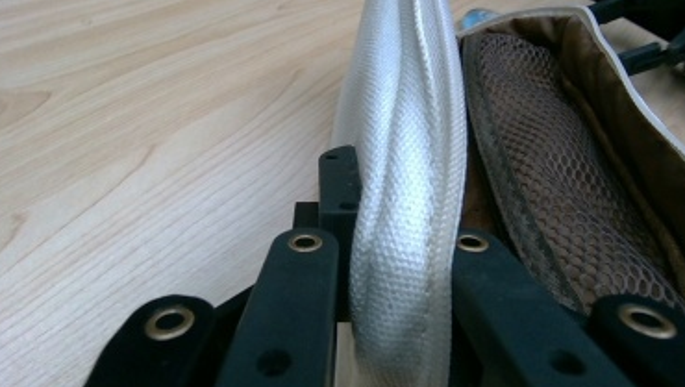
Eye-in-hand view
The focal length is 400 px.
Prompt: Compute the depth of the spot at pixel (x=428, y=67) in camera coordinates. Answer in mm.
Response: 98 millimeters.

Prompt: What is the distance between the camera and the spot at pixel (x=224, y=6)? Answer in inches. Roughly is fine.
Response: 12 inches.

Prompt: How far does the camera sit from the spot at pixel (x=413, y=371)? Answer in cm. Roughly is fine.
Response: 8 centimeters.

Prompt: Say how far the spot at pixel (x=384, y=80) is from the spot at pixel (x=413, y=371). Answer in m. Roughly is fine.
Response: 0.07 meters.

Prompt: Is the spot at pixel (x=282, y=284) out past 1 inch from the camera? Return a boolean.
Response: True

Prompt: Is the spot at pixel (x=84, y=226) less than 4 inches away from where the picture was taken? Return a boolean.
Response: False

